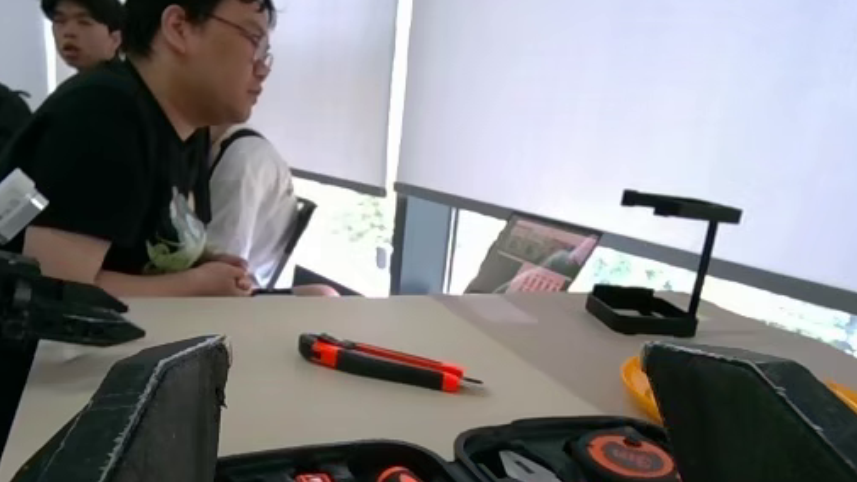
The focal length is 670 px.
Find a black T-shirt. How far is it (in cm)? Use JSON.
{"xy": [136, 177], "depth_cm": 89.6}
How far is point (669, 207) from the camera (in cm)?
65.5
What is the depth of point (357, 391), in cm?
49.6
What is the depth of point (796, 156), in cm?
89.1
